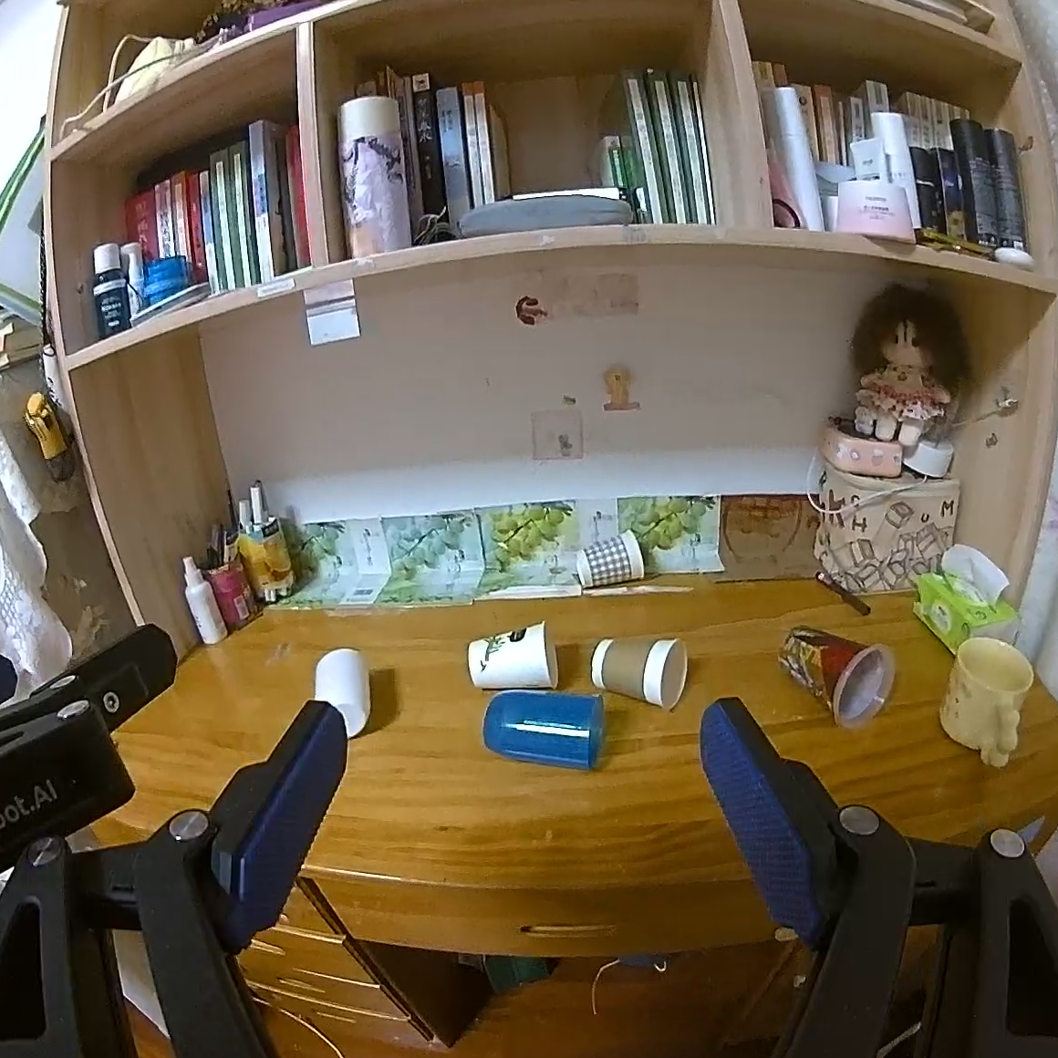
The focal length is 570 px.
If the cream mug got shoved toward the brown paper cup located at (639, 670), would it move to the right from the camera's view?
no
Does the cream mug sit sideways between the blue cup located at (544, 728) and the image's right edge?
yes
Would the leaf-print paper cup located at (511, 655) lead if the cream mug and the leaf-print paper cup located at (511, 655) got reeled in toward the camera together?
no
Suppose you skip the leaf-print paper cup located at (511, 655) except when it is nearer the camera than the cream mug. Do you skip the leaf-print paper cup located at (511, 655)?
yes
